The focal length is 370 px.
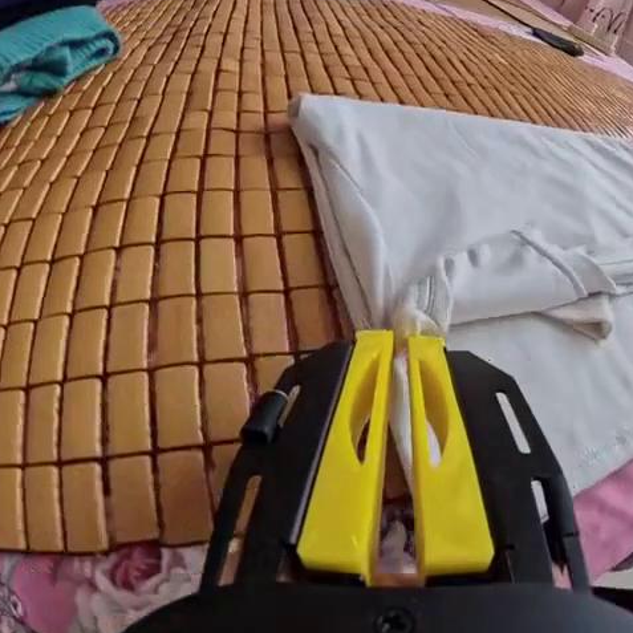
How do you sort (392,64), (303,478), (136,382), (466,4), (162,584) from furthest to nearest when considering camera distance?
(466,4) → (392,64) → (136,382) → (162,584) → (303,478)

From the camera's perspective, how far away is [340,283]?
22.8cm

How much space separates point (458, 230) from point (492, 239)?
2.7 centimetres

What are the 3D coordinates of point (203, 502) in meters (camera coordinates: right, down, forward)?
(-0.055, 0.083, 0.158)

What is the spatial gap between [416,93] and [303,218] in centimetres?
29.0

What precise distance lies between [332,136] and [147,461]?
0.26m

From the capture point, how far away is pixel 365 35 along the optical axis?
0.51m

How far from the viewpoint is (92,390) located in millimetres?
183

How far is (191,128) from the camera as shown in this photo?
0.31m

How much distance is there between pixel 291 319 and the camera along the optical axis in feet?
0.72

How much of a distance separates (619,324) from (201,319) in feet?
0.98

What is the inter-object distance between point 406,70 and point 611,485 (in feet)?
1.77

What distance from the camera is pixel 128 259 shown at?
0.23 meters

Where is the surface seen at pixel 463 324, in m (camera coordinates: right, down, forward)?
(0.092, 0.005, 0.222)

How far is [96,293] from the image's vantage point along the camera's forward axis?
8.41 inches

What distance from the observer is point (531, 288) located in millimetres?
216

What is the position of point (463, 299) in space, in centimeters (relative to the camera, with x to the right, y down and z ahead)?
(9.0, -1.1, 21.8)

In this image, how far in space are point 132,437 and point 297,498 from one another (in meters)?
0.14

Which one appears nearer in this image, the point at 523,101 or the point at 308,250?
the point at 308,250

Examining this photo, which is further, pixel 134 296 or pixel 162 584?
pixel 134 296

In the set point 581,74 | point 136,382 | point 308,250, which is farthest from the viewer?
point 581,74

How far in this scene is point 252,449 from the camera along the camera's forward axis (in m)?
0.08
